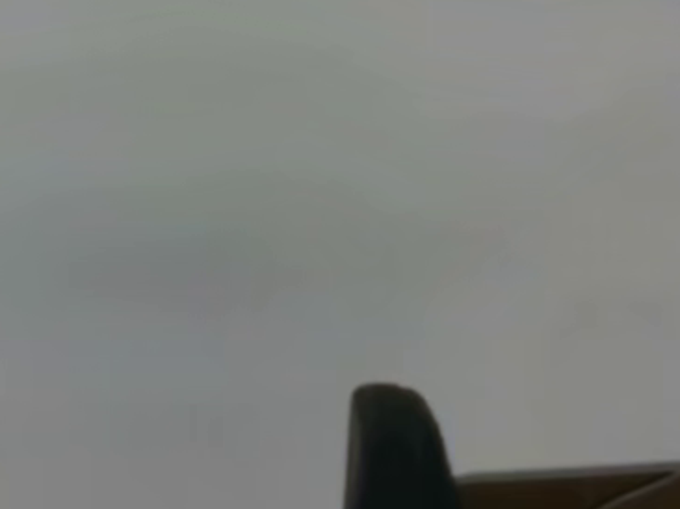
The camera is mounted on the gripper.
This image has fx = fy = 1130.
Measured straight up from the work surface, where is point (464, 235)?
0 mm
